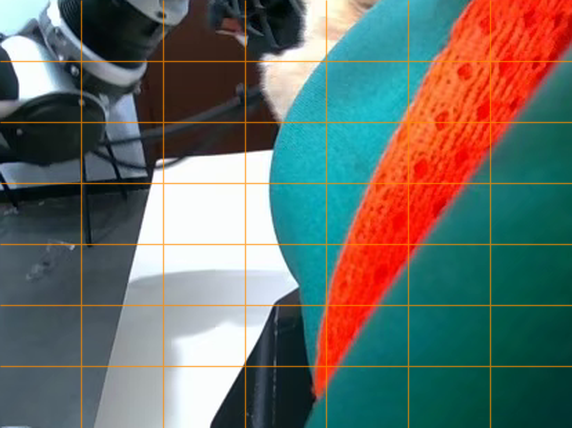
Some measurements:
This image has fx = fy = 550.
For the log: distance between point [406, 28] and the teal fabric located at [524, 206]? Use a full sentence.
The teal fabric located at [524, 206] lies at a distance from point [406, 28] of about 1.3 in.
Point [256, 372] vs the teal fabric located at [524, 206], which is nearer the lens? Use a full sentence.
Between point [256, 372] and the teal fabric located at [524, 206], the lens is nearest to the teal fabric located at [524, 206].
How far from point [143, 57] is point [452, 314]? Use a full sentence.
The segment joining point [452, 314] and point [143, 57] has a length of 13.2 in.
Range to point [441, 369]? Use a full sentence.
Point [441, 369] has a depth from the camera of 2.0 in.
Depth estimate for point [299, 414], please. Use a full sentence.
Relative to the camera, point [299, 414] sits at a depth of 2.5 in.
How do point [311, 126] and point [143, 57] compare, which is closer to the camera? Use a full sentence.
Of point [311, 126] and point [143, 57], the camera is closer to point [311, 126].
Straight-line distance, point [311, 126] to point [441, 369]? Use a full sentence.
The distance separating point [311, 126] and point [441, 369] is roughly 1.6 in.
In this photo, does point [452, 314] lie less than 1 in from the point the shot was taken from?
no
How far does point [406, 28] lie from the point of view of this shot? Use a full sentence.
As far as I can tell, point [406, 28] is 2.8 in from the camera.
